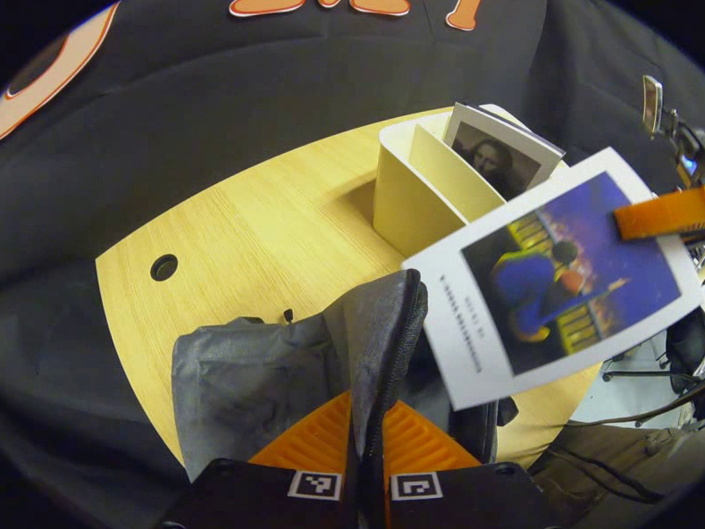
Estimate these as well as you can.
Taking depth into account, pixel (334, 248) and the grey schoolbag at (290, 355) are 0.201 m apart.
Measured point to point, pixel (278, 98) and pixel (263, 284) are 0.380 m apart.
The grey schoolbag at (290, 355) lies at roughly 0.324 m from the camera.
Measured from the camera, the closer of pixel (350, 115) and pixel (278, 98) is pixel (278, 98).
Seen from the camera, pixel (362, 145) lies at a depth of 0.619 m.
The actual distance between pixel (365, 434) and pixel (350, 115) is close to 0.686 m.
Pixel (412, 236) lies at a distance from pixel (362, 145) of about 0.356 m.
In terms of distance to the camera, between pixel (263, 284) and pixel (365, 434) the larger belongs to pixel (263, 284).
